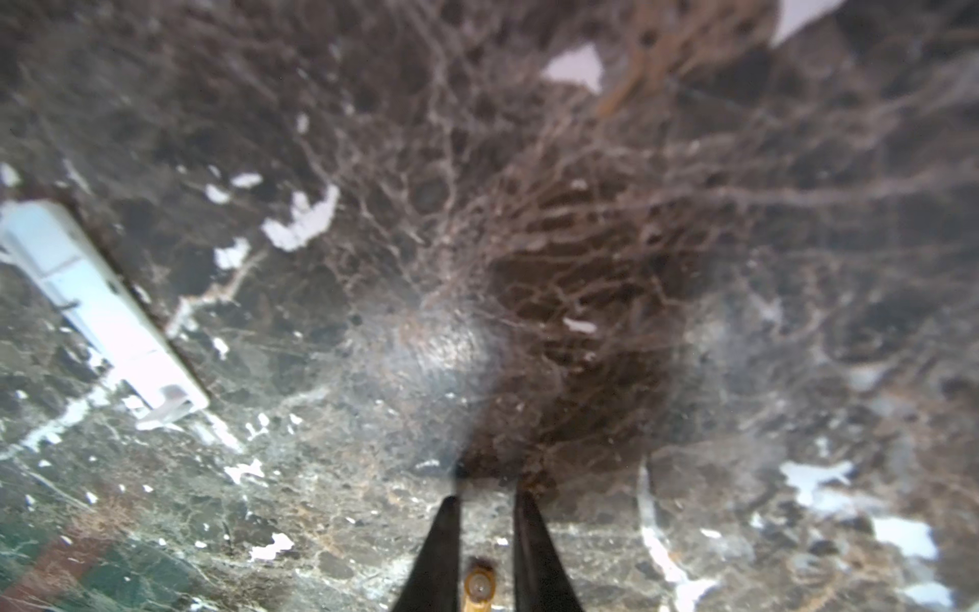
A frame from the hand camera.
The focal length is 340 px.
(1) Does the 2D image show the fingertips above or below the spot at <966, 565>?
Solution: Above
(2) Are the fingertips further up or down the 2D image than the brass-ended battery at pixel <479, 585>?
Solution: Up
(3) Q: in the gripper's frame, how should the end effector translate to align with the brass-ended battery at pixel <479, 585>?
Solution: Left 0.0 inches, then down 1.4 inches
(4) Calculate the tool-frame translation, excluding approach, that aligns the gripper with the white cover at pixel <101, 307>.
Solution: Left 4.1 inches, then up 1.9 inches
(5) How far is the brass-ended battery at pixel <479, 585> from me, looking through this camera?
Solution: Approx. 4.4 inches
